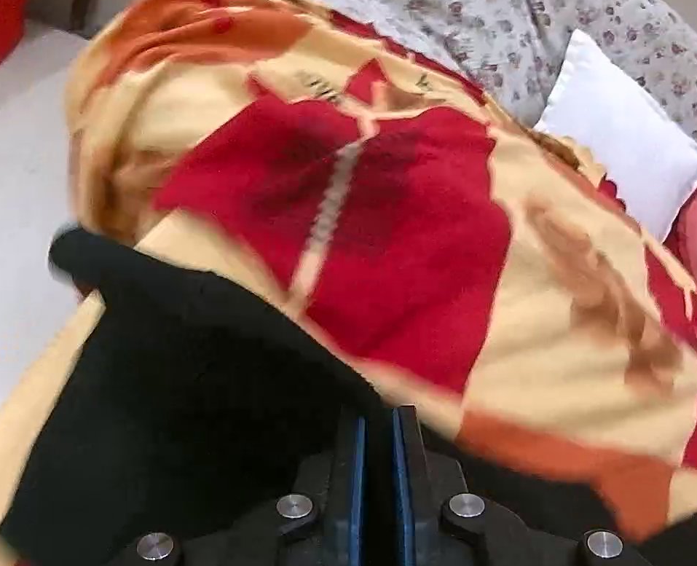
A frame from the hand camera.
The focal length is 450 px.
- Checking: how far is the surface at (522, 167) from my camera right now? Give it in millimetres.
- 399 millimetres
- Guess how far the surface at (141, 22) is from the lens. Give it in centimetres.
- 35.4 centimetres
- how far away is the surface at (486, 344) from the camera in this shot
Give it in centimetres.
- 29.7 centimetres
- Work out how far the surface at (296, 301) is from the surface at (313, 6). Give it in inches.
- 18.8 inches
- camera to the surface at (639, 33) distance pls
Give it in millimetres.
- 672 millimetres
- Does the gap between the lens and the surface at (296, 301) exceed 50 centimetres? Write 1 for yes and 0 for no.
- 0
